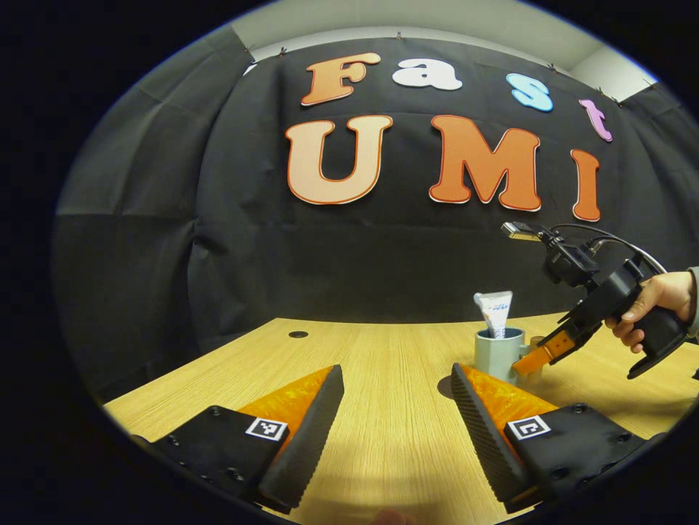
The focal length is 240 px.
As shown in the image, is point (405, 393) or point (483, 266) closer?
point (405, 393)

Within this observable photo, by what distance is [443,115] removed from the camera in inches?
21.48

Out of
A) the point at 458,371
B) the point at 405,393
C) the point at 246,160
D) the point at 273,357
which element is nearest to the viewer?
the point at 458,371

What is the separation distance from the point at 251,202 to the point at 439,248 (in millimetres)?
598

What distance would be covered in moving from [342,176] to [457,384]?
643mm

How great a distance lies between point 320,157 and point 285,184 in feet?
0.456

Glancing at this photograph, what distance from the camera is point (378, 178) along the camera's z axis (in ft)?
2.038

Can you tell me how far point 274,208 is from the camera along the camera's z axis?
69.1 centimetres

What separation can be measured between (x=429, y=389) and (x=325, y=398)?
0.309 metres

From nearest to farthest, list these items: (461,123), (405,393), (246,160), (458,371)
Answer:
(458,371)
(405,393)
(461,123)
(246,160)

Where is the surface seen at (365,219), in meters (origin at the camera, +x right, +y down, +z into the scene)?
(0.042, -0.140, 0.652)

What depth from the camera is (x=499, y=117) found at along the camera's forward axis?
506mm

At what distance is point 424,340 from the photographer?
56.4 centimetres

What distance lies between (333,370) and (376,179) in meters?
0.598

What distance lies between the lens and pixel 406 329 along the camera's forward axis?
653 millimetres

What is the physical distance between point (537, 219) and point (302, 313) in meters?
0.852

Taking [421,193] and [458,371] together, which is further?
[421,193]

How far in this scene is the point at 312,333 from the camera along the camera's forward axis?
0.627 metres

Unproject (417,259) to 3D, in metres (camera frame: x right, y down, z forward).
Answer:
(0.195, -0.011, 0.651)

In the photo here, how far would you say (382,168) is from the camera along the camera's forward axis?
0.613m

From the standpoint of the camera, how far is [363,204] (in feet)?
2.116

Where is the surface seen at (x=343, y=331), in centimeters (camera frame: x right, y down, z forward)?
(-2.3, 22.4, 64.8)

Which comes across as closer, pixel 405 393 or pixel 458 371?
pixel 458 371
